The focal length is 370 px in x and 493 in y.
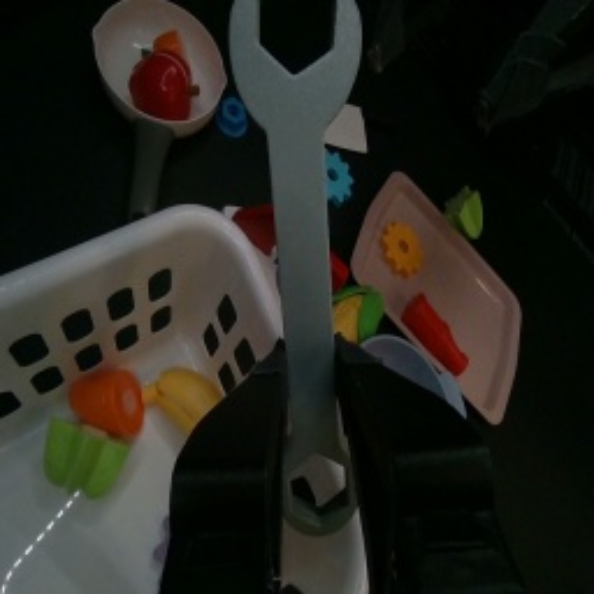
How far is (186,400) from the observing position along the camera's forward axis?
25.2cm

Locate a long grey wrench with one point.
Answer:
(300, 258)
